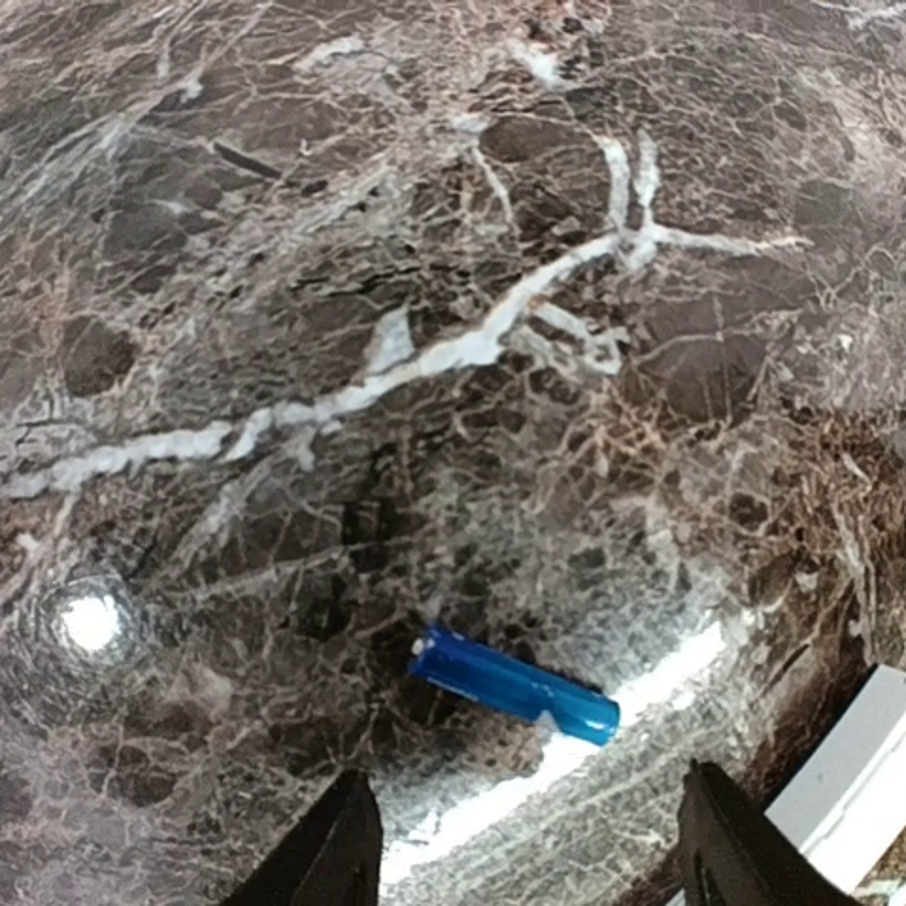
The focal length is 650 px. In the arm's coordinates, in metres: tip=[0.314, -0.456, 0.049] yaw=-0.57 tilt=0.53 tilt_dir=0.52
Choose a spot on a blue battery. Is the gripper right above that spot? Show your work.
Blue battery: pixel (467, 669)
Spot straight below the gripper: (489, 731)
Error right in the image ≈ -0.006 m
Error up in the image ≈ 0.016 m
Image right, in the arm's axes = (cos(yaw), sin(yaw)) = (cos(-0.57), sin(-0.57)) = (0.842, -0.540)
Image up, in the arm's axes = (-sin(yaw), cos(yaw)) = (0.540, 0.842)
Move = error right × image right + error up × image up = -0.006 × (0.842, -0.540) + 0.016 × (0.540, 0.842) = (0.004, 0.017) m
Target = tip + move = (0.314, -0.456) + (0.004, 0.017) = (0.318, -0.439) m
Distance to move = √(0.004² + 0.017²) = 0.017 m
Lined up (within 0.02 m)? 0.017 < 0.02, so yes
